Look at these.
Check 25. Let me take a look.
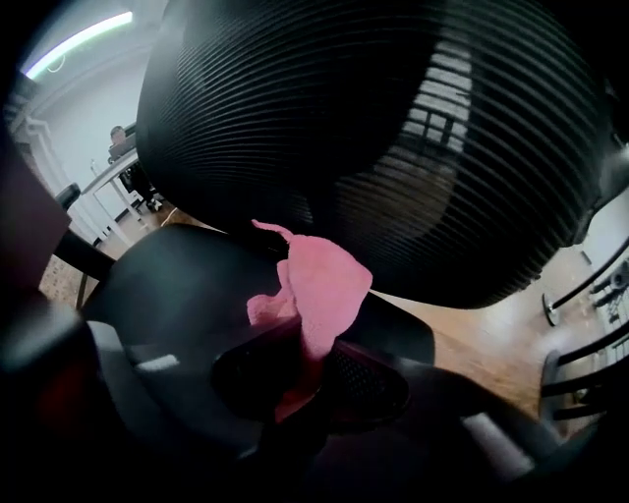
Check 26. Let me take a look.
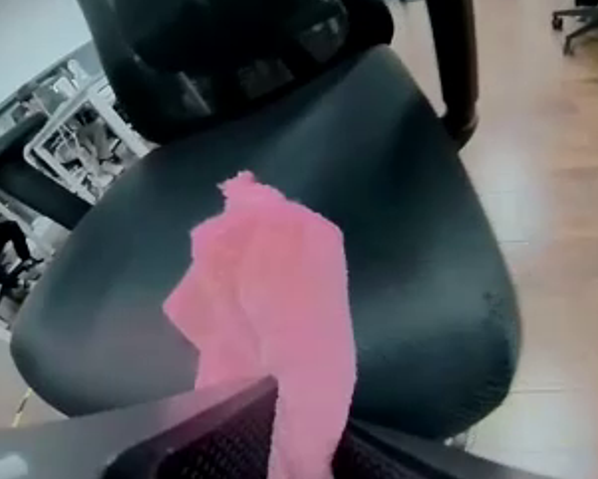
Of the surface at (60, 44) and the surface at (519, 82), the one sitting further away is the surface at (60, 44).
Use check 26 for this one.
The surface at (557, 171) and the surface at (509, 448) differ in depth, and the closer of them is the surface at (509, 448).
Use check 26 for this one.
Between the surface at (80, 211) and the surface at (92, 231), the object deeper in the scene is the surface at (80, 211).
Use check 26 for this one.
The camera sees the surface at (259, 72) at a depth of 0.400 metres.
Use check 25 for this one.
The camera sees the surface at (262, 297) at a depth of 0.119 metres.
